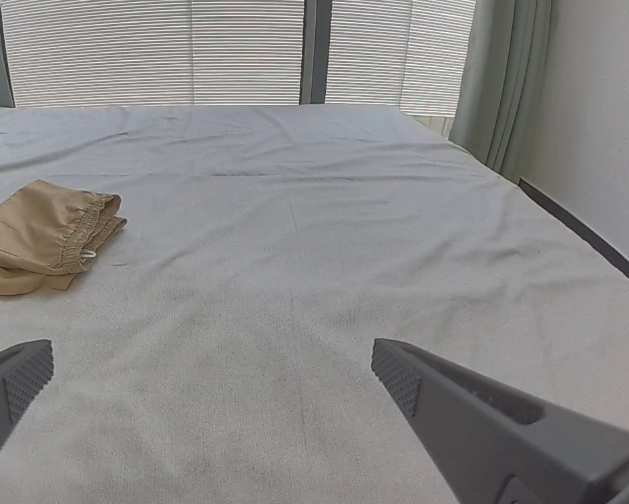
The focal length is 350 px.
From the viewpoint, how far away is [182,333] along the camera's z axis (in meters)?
0.39

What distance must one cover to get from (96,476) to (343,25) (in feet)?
5.01

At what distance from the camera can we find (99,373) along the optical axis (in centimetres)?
32.7

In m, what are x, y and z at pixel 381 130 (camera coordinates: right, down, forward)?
(0.240, -0.398, 1.146)

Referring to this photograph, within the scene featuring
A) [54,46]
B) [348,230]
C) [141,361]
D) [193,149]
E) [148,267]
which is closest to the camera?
[141,361]

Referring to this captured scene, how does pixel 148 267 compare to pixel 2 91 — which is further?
pixel 2 91

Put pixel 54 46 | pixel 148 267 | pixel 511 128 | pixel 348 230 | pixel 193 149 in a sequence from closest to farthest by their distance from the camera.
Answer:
pixel 148 267 < pixel 348 230 < pixel 193 149 < pixel 54 46 < pixel 511 128

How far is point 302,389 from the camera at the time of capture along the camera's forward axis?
368mm

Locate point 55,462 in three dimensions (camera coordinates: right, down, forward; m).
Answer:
(-0.215, 0.210, 0.244)

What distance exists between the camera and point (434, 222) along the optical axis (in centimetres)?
68.1

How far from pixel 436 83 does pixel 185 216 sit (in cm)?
138.8

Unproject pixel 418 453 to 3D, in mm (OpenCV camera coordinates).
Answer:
(108, 195, 331)

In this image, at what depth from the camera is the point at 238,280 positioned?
47.9 centimetres

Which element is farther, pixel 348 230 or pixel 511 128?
pixel 511 128

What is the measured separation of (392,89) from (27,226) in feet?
4.87

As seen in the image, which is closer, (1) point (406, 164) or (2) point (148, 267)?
(2) point (148, 267)

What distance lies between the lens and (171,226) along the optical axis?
55.5 centimetres

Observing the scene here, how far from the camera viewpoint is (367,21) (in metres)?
1.25

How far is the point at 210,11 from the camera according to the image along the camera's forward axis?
1.12m

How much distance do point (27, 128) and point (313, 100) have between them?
1.13 meters

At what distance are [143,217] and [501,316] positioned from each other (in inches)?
23.14

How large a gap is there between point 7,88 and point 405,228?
158.3 cm

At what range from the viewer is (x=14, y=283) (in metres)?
0.36
